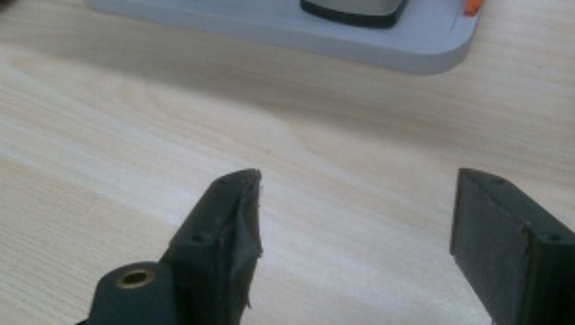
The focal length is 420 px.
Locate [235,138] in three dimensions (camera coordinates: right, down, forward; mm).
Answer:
(-23, -11, 192)

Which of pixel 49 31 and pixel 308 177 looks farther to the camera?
pixel 49 31

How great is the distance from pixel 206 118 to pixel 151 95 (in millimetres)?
35

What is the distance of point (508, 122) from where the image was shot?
172 mm

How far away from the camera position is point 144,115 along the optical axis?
210 mm

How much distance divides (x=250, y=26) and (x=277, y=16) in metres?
0.01

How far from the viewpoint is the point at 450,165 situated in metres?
0.17

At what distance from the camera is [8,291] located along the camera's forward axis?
0.17 m

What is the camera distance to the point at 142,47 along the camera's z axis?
0.24 meters

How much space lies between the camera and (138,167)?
7.60 inches

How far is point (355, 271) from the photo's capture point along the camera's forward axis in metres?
0.15

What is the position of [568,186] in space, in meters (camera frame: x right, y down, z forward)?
(0.107, 0.009, 0.152)

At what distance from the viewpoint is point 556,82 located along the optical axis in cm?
17.8

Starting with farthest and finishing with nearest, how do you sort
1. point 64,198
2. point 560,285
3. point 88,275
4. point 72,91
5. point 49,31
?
point 49,31, point 72,91, point 64,198, point 88,275, point 560,285

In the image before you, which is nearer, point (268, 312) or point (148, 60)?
point (268, 312)

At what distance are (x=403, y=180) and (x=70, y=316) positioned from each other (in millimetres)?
137

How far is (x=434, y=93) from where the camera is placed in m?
0.19

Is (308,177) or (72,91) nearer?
(308,177)

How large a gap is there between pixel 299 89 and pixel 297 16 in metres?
0.04

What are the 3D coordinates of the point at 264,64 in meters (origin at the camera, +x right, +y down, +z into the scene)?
(-0.011, -0.049, 0.214)

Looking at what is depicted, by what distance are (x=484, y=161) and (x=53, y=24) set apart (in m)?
0.26

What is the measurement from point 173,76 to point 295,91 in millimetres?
66

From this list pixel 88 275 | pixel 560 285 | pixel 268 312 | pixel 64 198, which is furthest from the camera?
pixel 64 198
